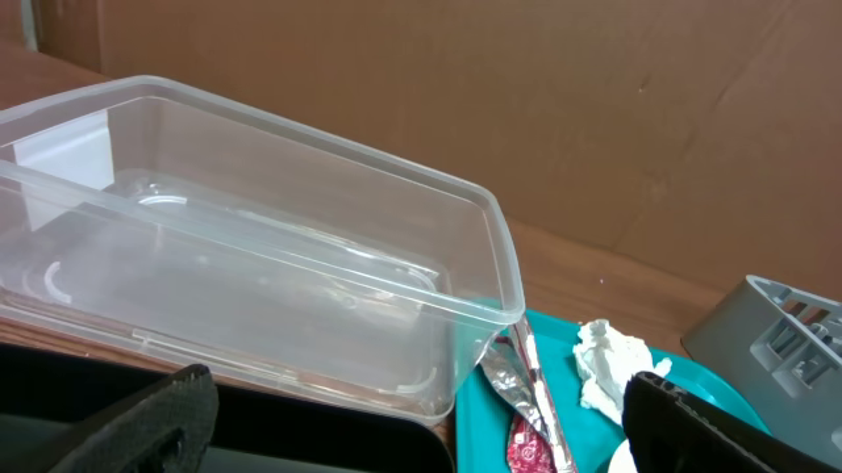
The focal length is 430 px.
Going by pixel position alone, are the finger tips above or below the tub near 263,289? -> Below.
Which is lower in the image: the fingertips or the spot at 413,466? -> The spot at 413,466.
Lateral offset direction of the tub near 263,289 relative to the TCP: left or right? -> Left.
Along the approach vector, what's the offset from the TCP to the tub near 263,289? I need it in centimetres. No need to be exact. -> 14 centimetres.
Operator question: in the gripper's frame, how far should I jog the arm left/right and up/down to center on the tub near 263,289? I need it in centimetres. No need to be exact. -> Left 9 centimetres, then down 7 centimetres.
